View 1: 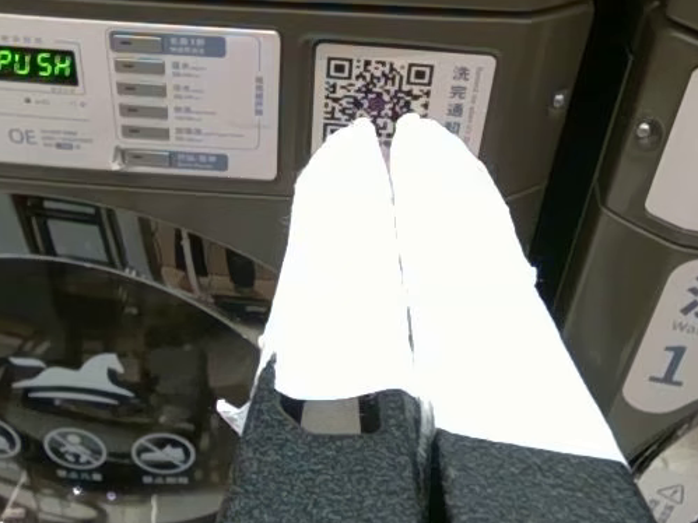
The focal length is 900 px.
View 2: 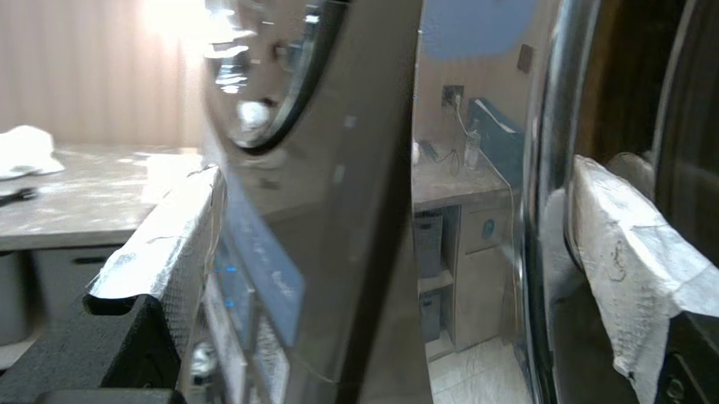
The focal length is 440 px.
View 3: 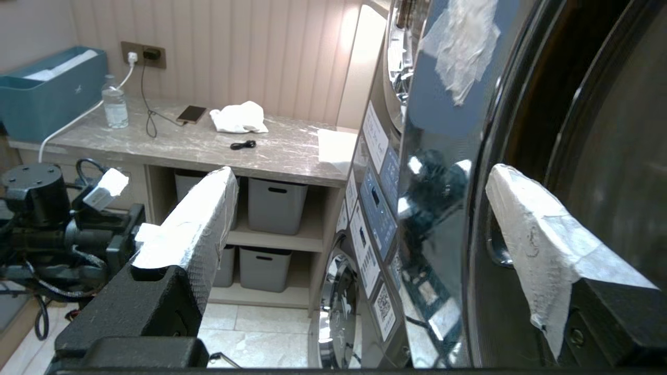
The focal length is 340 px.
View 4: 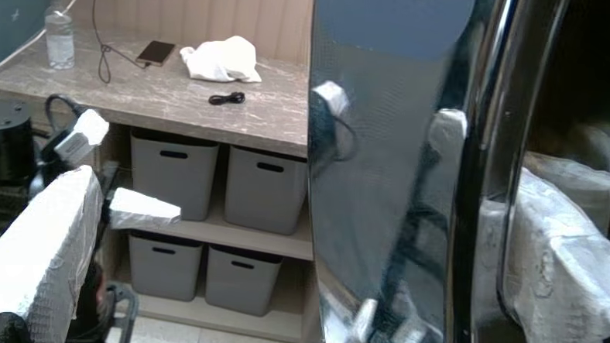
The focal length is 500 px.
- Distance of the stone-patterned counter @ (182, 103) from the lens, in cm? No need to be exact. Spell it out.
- One hundred thirty centimetres.
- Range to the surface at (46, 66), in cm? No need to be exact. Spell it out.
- One hundred thirty-two centimetres.
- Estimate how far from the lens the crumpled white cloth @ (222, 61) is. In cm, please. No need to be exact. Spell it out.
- One hundred forty-five centimetres.
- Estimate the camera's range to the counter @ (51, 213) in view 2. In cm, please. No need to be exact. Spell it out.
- One hundred one centimetres.
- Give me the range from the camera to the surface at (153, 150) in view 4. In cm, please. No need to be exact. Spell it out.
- One hundred thirty-six centimetres.
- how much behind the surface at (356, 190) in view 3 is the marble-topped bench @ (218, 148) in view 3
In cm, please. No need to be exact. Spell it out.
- Twenty-six centimetres.
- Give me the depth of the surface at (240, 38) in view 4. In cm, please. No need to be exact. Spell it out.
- One hundred fifty-five centimetres.
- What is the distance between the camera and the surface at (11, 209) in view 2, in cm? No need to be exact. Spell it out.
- Ninety-nine centimetres.
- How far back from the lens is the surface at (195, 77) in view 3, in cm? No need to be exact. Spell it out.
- One hundred forty-nine centimetres.
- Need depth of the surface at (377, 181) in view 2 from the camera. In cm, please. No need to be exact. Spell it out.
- Thirty-five centimetres.
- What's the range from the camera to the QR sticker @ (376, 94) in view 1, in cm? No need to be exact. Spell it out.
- Fifty-two centimetres.
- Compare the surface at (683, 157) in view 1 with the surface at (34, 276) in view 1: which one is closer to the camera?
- The surface at (683, 157) in view 1.
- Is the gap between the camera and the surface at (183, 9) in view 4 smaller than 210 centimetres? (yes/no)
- Yes.
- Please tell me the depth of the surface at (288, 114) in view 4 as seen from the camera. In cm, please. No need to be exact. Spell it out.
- One hundred thirty-seven centimetres.
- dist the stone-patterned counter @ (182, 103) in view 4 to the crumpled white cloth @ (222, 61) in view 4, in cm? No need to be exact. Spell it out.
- Twenty-two centimetres.
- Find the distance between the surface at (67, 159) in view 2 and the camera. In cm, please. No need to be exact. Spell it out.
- One hundred twenty-three centimetres.
